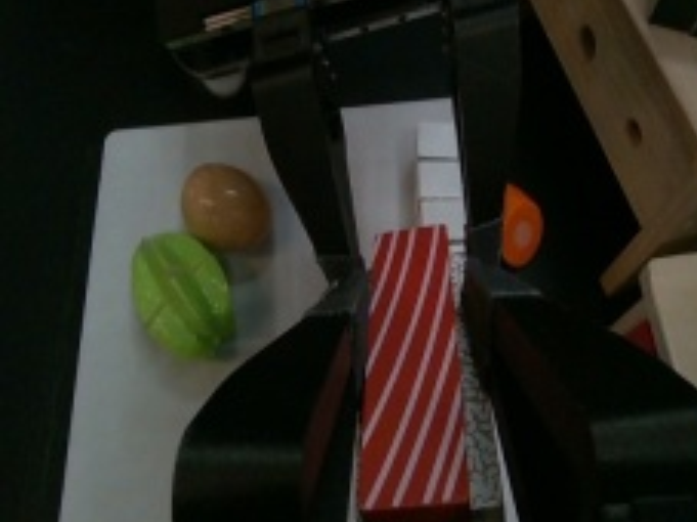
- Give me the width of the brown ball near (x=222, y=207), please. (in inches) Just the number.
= 2.1
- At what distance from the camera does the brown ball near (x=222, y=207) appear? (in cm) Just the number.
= 30.6
